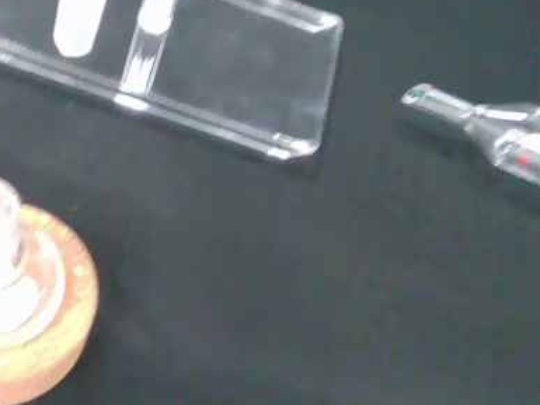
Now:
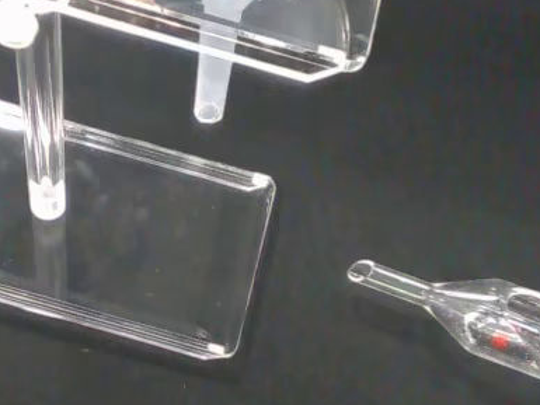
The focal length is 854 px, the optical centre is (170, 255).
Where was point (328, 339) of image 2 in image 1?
[387, 150]
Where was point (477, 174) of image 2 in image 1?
[500, 34]
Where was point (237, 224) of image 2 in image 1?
[309, 55]
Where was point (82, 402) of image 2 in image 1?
[189, 182]
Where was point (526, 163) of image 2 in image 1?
[538, 30]
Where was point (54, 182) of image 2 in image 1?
out of view
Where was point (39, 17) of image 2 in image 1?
out of view
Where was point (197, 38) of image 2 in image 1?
out of view
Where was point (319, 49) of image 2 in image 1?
out of view
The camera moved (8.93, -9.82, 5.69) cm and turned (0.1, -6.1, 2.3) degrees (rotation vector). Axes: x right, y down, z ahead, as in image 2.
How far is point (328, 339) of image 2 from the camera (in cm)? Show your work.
Match in image 1: (387, 150)
Lens distortion: small
Corrected for the turn = (387, 150) rotated by (-0.1, 6.1, -2.3) degrees = (482, 137)
Shift in y = 137 − 339 = -202 px
Pixels from centre = 137 − 255 = -118 px
Depth = (focal length × move down − pixels from centre × move ahead) / shift = (854 × (-9.82) − (-118) × 5.69) / (-202) = (-8386.28 − (-671.42)) / (-202) = -7714.86 / (-202) = 38.2 cm
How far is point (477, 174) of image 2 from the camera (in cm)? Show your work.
Match in image 1: (500, 34)
Lens distortion: small
Corrected for the turn = (500, 34) rotated by (-0.1, 6.1, -2.3) degrees = (599, 9)
Shift in y = 9 − 174 = -165 px
Pixels from centre = 9 − 255 = -246 px
Depth = (focal length × move down − pixels from centre × move ahead) / shift = (854 × (-9.82) − (-246) × 5.69) / (-165) = (-8386.28 − (-1399.74)) / (-165) = -6986.54 / (-165) = 42.3 cm
